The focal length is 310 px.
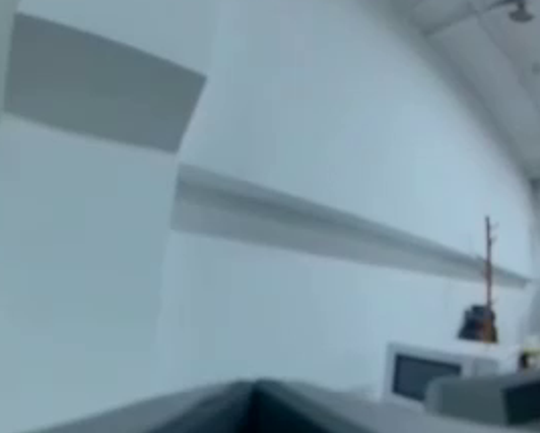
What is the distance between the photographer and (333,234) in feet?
4.147

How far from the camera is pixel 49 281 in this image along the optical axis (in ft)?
1.661

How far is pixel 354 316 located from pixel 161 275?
3.052 feet

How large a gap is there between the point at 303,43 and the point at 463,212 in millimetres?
1524

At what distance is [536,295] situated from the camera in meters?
3.951

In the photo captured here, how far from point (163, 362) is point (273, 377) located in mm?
403

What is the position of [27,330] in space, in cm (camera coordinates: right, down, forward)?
(-46.2, 21.6, 46.5)

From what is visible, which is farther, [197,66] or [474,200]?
[474,200]

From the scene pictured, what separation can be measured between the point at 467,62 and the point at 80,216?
10.335 feet

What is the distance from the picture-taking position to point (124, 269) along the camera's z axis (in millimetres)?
598

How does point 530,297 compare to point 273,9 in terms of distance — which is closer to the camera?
point 273,9

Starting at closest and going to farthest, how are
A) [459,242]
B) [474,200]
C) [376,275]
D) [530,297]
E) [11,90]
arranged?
[11,90] < [376,275] < [459,242] < [474,200] < [530,297]

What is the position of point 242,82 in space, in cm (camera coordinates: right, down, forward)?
(-8.1, -41.2, 89.7)

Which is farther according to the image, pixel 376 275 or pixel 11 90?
pixel 376 275

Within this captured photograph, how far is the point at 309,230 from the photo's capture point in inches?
46.58

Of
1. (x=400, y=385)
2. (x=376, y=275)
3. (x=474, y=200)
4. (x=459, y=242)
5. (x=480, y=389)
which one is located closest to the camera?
(x=480, y=389)

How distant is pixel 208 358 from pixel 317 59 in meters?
1.160

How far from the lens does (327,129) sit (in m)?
1.109

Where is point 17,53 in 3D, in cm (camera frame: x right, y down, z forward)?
(-47.0, -31.2, 43.5)

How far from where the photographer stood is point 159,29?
1.837 ft

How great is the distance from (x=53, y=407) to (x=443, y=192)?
6.467ft

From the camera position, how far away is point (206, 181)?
878 millimetres

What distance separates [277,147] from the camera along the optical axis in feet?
3.083
